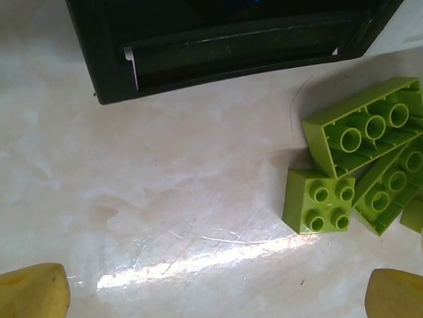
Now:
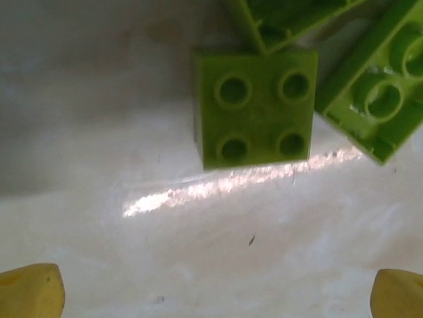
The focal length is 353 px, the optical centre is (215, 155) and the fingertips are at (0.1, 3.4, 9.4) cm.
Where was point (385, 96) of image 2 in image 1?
[381, 199]
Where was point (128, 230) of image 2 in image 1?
[236, 272]
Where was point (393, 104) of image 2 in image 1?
[384, 203]
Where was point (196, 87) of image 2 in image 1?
[297, 191]
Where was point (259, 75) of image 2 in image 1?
[333, 188]
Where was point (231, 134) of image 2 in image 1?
[318, 215]
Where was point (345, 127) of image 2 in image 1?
[363, 214]
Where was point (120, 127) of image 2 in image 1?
[246, 209]
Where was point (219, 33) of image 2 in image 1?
[303, 162]
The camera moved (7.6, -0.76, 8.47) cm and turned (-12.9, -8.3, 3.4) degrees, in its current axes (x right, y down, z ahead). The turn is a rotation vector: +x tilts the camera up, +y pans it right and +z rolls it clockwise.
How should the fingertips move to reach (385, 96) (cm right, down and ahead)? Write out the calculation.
Match in image 1: (381, 199)
Lens distortion: small
With the camera's turn undone = (381, 199) rotated by (12.9, 8.3, -3.4) degrees = (449, 107)
Shift in x = 449 − 385 = 64 px
Pixels from centre = 449 − 215 = 234 px
Depth = (focal length × move right − pixels from centre × move ahead) / shift = (353 × 7.6 − 234 × 8.47) / 64 = (2682.8 − 1981.98) / 64 = 700.82 / 64 = 11.0 cm
Right of the camera = (x − centre x) × depth / focal length = (385 − 215) × 11.0 / 353 = 5.3 cm
Down from the camera = (y − centre y) × depth / focal length = (96 − 155) × 11.0 / 353 = -1.8 cm
Offset = (right, down, depth) − fingertips = (5.3, -1.8, 11.0) − (0.1, 3.4, 9.4) = (5.2, -5.2, 1.6) cm
Would the fingertips close on that exact spot? no
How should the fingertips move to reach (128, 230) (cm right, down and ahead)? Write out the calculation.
Match in image 1: (236, 272)
Lens distortion: small
With the camera's turn undone = (236, 272) rotated by (12.9, 8.3, -3.4) degrees = (291, 187)
Shift in x = 291 − 128 = 163 px
Pixels from centre = 291 − 215 = 76 px
Depth = (focal length × move right − pixels from centre × move ahead) / shift = (353 × 7.6 − 76 × 8.47) / 163 = (2682.8 − 643.72) / 163 = 2039.08 / 163 = 12.5 cm
Right of the camera = (x − centre x) × depth / focal length = (128 − 215) × 12.5 / 353 = -3.1 cm
Down from the camera = (y − centre y) × depth / focal length = (230 − 155) × 12.5 / 353 = 2.7 cm
Offset = (right, down, depth) − fingertips = (-3.1, 2.7, 12.5) − (0.1, 3.4, 9.4) = (-3.2, -0.7, 3.1) cm
Would the fingertips close on that exact spot? no
